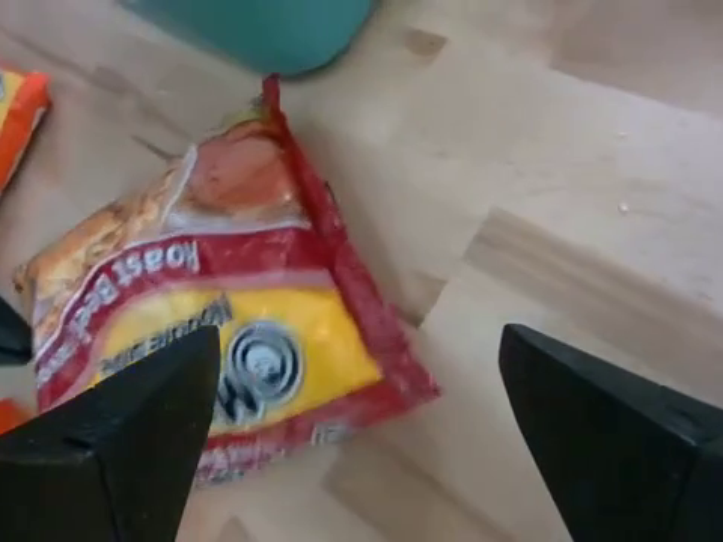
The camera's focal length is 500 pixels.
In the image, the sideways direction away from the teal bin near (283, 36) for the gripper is right.
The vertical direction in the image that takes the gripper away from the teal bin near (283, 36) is down.
